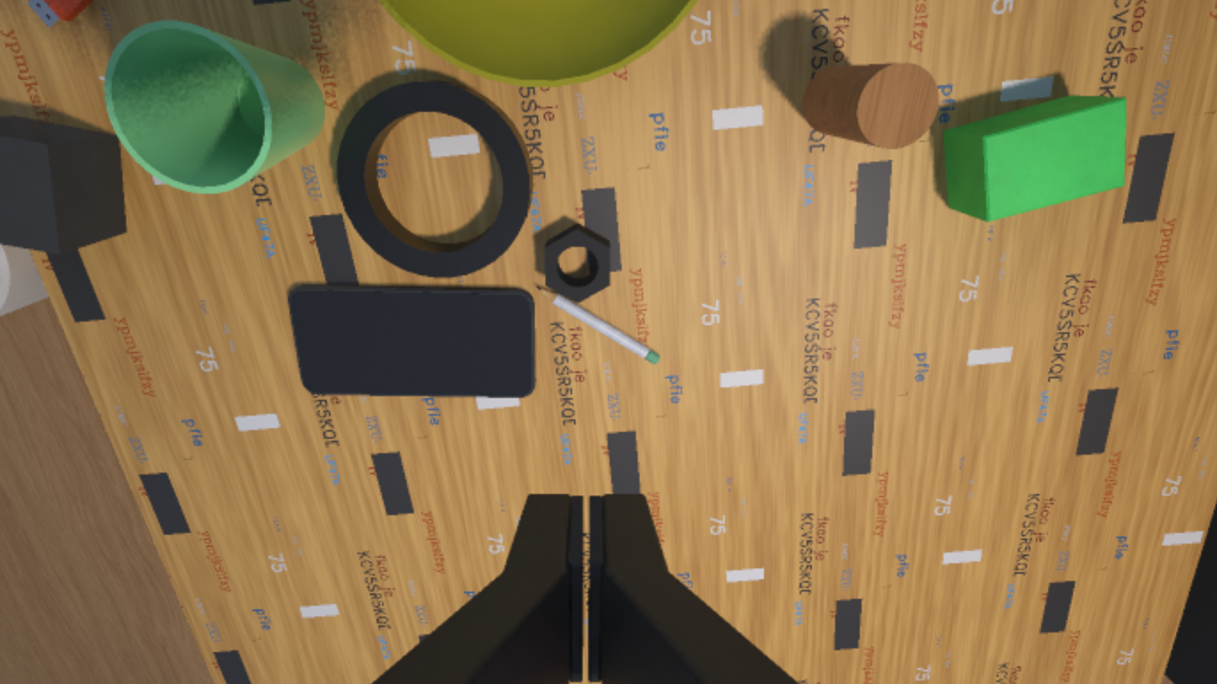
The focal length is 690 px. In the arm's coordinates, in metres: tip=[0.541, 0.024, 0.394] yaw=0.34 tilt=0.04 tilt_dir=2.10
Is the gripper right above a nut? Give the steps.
Nut: pixel (572, 283)
Where the gripper would land: (592, 212)
Offset right in the picture ≈ -0.011 m
Offset up in the picture ≈ -0.041 m
Picture right, in the arm's axes = (cos(yaw), sin(yaw)) = (cos(0.34), sin(0.34)) = (0.943, 0.333)
Picture up, in the arm's axes = (-sin(yaw), cos(yaw)) = (-0.333, 0.943)
Move = offset right * picture right + offset up * picture up = -0.011 * (0.943, 0.333) + (-0.041) * (-0.333, 0.943) = (0.003, -0.042) m
Target = tip + move = (0.541, 0.024) + (0.003, -0.042) = (0.544, -0.018) m
Length of the move = sqrt(0.003^2 + (-0.042)^2) = 0.042 m
Lined up (within 0.02 m)? 0.042 >= 0.02, so no
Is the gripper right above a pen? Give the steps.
Pen: pixel (601, 326)
Where the gripper would land: (592, 212)
Offset right in the picture ≈ 0.006 m
Offset up in the picture ≈ -0.069 m
Picture right, in the arm's axes = (cos(yaw), sin(yaw)) = (cos(0.34), sin(0.34)) = (0.943, 0.333)
Picture up, in the arm's axes = (-sin(yaw), cos(yaw)) = (-0.333, 0.943)
Move = offset right * picture right + offset up * picture up = 0.006 * (0.943, 0.333) + (-0.069) * (-0.333, 0.943) = (0.029, -0.063) m
Target = tip + move = (0.541, 0.024) + (0.029, -0.063) = (0.570, -0.039) m
Length of the move = sqrt(0.029^2 + (-0.063)^2) = 0.069 m
Lined up (within 0.02 m)? 0.069 >= 0.02, so no
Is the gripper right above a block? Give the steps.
Block: pixel (1036, 157)
Where the gripper would land: (592, 212)
Offset right in the picture ≈ 0.230 m
Offset up in the picture ≈ 0.039 m
Picture right, in the arm's axes = (cos(yaw), sin(yaw)) = (cos(0.34), sin(0.34)) = (0.943, 0.333)
Picture up, in the arm's axes = (-sin(yaw), cos(yaw)) = (-0.333, 0.943)
Move = offset right * picture right + offset up * picture up = 0.230 * (0.943, 0.333) + 0.039 * (-0.333, 0.943) = (0.204, 0.113) m
Target = tip + move = (0.541, 0.024) + (0.204, 0.113) = (0.745, 0.137) m
Length of the move = sqrt(0.204^2 + 0.113^2) = 0.233 m
Lined up (within 0.02 m)? 0.233 >= 0.02, so no
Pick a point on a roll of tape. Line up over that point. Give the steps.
Roll of tape: pixel (370, 196)
Where the gripper would land: (592, 212)
Offset right in the picture ≈ -0.125 m
Offset up in the picture ≈ 0.010 m
Picture right, in the arm's axes = (cos(yaw), sin(yaw)) = (cos(0.34), sin(0.34)) = (0.943, 0.333)
Picture up, in the arm's axes = (-sin(yaw), cos(yaw)) = (-0.333, 0.943)
Move = offset right * picture right + offset up * picture up = -0.125 * (0.943, 0.333) + 0.010 * (-0.333, 0.943) = (-0.121, -0.032) m
Target = tip + move = (0.541, 0.024) + (-0.121, -0.032) = (0.420, -0.008) m
Length of the move = sqrt((-0.121)^2 + (-0.032)^2) = 0.125 m
Lined up before the move (within 0.02 m)? 0.125 >= 0.02, so no
